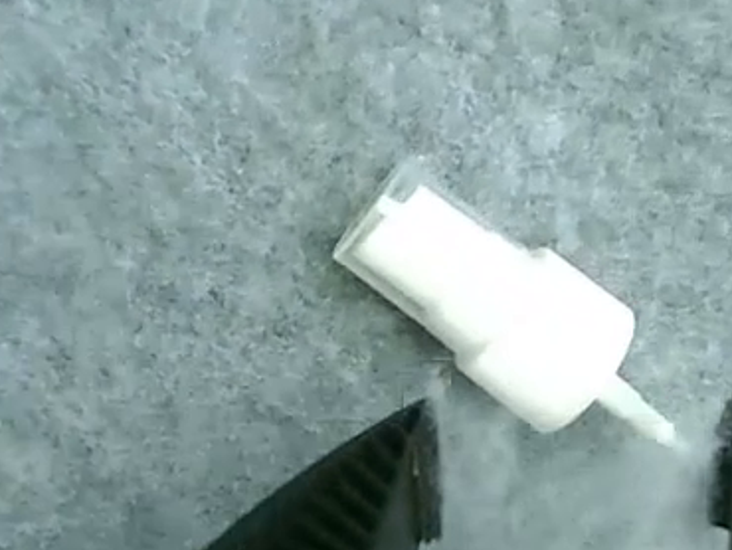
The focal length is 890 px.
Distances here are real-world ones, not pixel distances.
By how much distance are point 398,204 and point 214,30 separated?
1.40 inches

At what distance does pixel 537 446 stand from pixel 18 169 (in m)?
0.092

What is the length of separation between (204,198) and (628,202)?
6.4 centimetres

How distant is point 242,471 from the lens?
0.503ft

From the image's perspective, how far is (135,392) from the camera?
0.149 m

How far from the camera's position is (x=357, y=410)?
148 millimetres

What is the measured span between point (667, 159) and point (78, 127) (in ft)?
0.286

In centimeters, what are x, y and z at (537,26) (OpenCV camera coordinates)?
(2.5, -3.6, 12.7)

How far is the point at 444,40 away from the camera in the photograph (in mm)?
129

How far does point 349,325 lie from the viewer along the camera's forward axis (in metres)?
0.144

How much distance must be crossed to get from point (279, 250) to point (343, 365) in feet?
0.071

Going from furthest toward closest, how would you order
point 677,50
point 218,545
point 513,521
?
point 513,521
point 677,50
point 218,545

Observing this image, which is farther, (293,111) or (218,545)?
(293,111)

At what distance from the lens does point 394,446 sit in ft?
0.411

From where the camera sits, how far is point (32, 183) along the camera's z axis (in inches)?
5.42

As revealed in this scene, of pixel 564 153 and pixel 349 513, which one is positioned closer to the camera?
pixel 349 513

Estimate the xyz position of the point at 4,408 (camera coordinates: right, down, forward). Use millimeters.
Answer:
(-57, 21, 150)

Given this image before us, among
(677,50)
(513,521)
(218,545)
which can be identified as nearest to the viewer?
(218,545)

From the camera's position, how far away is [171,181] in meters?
0.137

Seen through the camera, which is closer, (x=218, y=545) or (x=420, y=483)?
(x=218, y=545)

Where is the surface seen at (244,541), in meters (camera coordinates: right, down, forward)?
(-0.014, 0.030, 0.103)

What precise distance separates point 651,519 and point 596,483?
13 millimetres

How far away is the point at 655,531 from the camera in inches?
6.08
